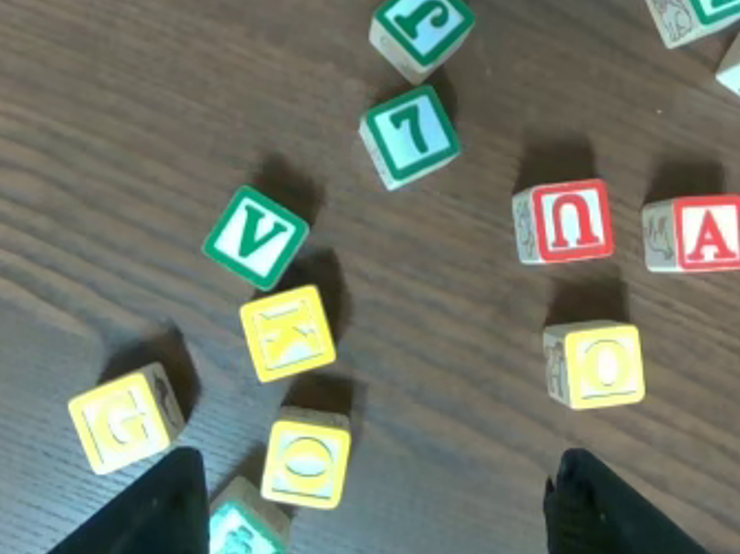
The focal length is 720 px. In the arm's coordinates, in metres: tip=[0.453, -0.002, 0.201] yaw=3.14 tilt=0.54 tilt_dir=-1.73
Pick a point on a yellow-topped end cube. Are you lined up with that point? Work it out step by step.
Yellow-topped end cube: pixel (308, 455)
Going straight down, the gripper lands at: (327, 361)
Offset right in the picture ≈ -0.007 m
Offset up in the picture ≈ -0.035 m
Picture right, in the arm's axes = (cos(yaw), sin(yaw)) = (cos(3.14), sin(3.14)) = (-1.000, 0.002)
Picture up, in the arm's axes = (-sin(yaw), cos(yaw)) = (-0.002, -1.000)
Move = offset right × picture right + offset up × picture up = -0.007 × (-1.000, 0.002) + (-0.035) × (-0.002, -1.000) = (0.007, 0.035) m
Goal = tip + move = (0.453, -0.002) + (0.007, 0.035) = (0.460, 0.033) m
Length of the move = √(0.007² + 0.035²) = 0.036 m
Lined up (within 0.02 m)? 0.036 ≥ 0.02, so no
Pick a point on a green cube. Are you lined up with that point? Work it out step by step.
Green cube: pixel (259, 235)
Going straight down, the gripper lands at: (327, 361)
Offset right in the picture ≈ -0.026 m
Offset up in the picture ≈ 0.047 m
Picture right, in the arm's axes = (cos(yaw), sin(yaw)) = (cos(3.14), sin(3.14)) = (-1.000, 0.002)
Picture up, in the arm's axes = (-sin(yaw), cos(yaw)) = (-0.002, -1.000)
Move = offset right × picture right + offset up × picture up = -0.026 × (-1.000, 0.002) + 0.047 × (-0.002, -1.000) = (0.026, -0.047) m
Goal = tip + move = (0.453, -0.002) + (0.026, -0.047) = (0.479, -0.049) m
Length of the move = √(0.026² + (-0.047)²) = 0.054 m
Lined up (within 0.02 m)? 0.054 ≥ 0.02, so no
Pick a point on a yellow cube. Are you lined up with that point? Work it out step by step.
Yellow cube: pixel (283, 316)
Going straight down, the gripper lands at: (327, 361)
Offset right in the picture ≈ -0.017 m
Offset up in the picture ≈ 0.017 m
Picture right, in the arm's axes = (cos(yaw), sin(yaw)) = (cos(3.14), sin(3.14)) = (-1.000, 0.002)
Picture up, in the arm's axes = (-sin(yaw), cos(yaw)) = (-0.002, -1.000)
Move = offset right × picture right + offset up × picture up = -0.017 × (-1.000, 0.002) + 0.017 × (-0.002, -1.000) = (0.017, -0.017) m
Goal = tip + move = (0.453, -0.002) + (0.017, -0.017) = (0.470, -0.019) m
Length of the move = √(0.017² + (-0.017)²) = 0.024 m
Lined up (within 0.02 m)? 0.024 ≥ 0.02, so no
